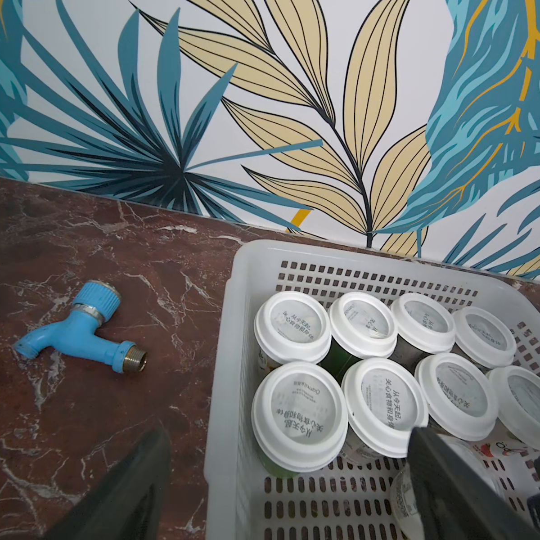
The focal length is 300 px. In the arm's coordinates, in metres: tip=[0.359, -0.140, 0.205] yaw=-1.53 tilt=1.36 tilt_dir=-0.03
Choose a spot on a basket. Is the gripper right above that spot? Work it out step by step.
Basket: pixel (332, 503)
Spot straight below the gripper: (236, 521)
Offset right in the image ≈ 0.094 m
Offset up in the image ≈ 0.037 m
Image right, in the arm's axes = (cos(yaw), sin(yaw)) = (cos(-1.53), sin(-1.53)) = (0.041, -0.999)
Image up, in the arm's axes = (-sin(yaw), cos(yaw)) = (0.999, 0.041)
Move = offset right × image right + offset up × image up = 0.094 × (0.041, -0.999) + 0.037 × (0.999, 0.041) = (0.041, -0.092) m
Target = tip + move = (0.359, -0.140) + (0.041, -0.092) = (0.400, -0.232) m
Length of the move = √(0.041² + (-0.092)²) = 0.101 m
Lined up (within 0.02 m)? 0.101 ≥ 0.02, so no
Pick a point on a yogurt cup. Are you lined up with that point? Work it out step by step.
Yogurt cup: pixel (386, 406)
Spot straight below the gripper: (236, 521)
Offset right in the image ≈ 0.119 m
Offset up in the image ≈ 0.084 m
Image right, in the arm's axes = (cos(yaw), sin(yaw)) = (cos(-1.53), sin(-1.53)) = (0.041, -0.999)
Image up, in the arm's axes = (-sin(yaw), cos(yaw)) = (0.999, 0.041)
Move = offset right × image right + offset up × image up = 0.119 × (0.041, -0.999) + 0.084 × (0.999, 0.041) = (0.089, -0.115) m
Target = tip + move = (0.359, -0.140) + (0.089, -0.115) = (0.448, -0.255) m
Length of the move = √(0.089² + (-0.115)²) = 0.145 m
Lined up (within 0.02 m)? 0.145 ≥ 0.02, so no
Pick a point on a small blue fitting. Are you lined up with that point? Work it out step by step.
Small blue fitting: pixel (71, 336)
Spot straight below the gripper: (236, 521)
Offset right in the image ≈ -0.156 m
Offset up in the image ≈ 0.137 m
Image right, in the arm's axes = (cos(yaw), sin(yaw)) = (cos(-1.53), sin(-1.53)) = (0.041, -0.999)
Image up, in the arm's axes = (-sin(yaw), cos(yaw)) = (0.999, 0.041)
Move = offset right × image right + offset up × image up = -0.156 × (0.041, -0.999) + 0.137 × (0.999, 0.041) = (0.130, 0.161) m
Target = tip + move = (0.359, -0.140) + (0.130, 0.161) = (0.489, 0.021) m
Length of the move = √(0.130² + 0.161²) = 0.207 m
Lined up (within 0.02 m)? 0.207 ≥ 0.02, so no
